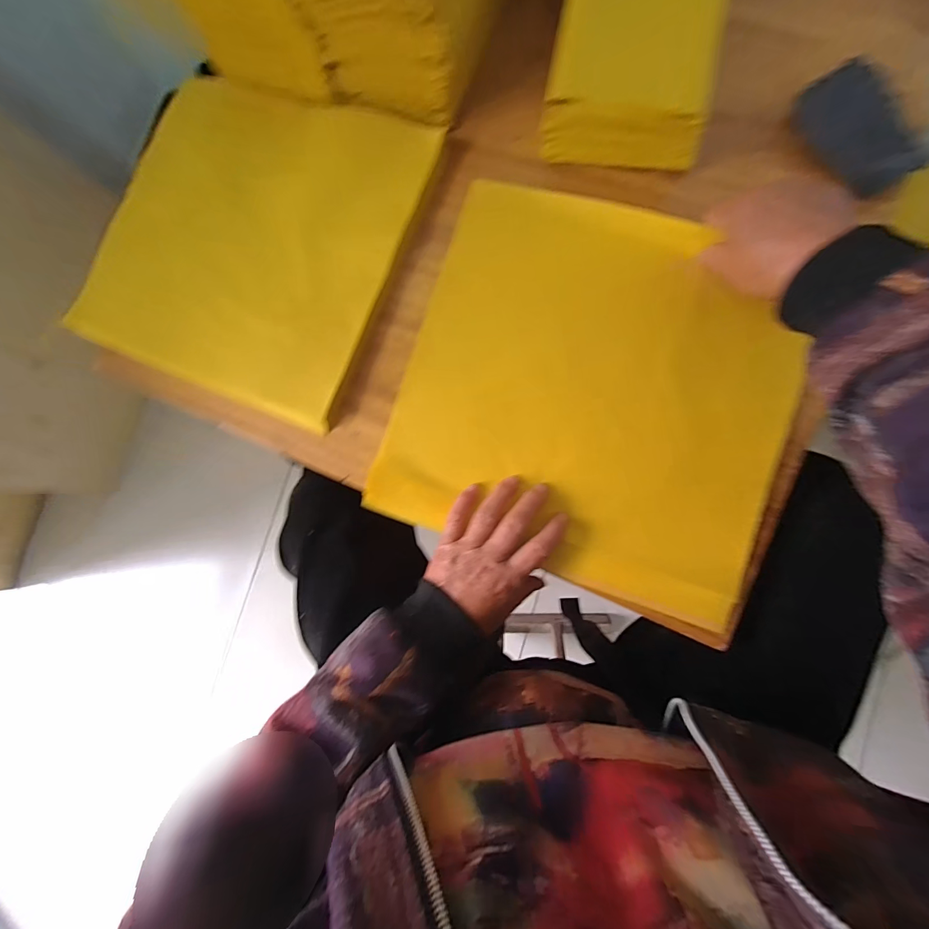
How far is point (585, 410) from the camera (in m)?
0.325
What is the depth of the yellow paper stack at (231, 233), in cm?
39.3
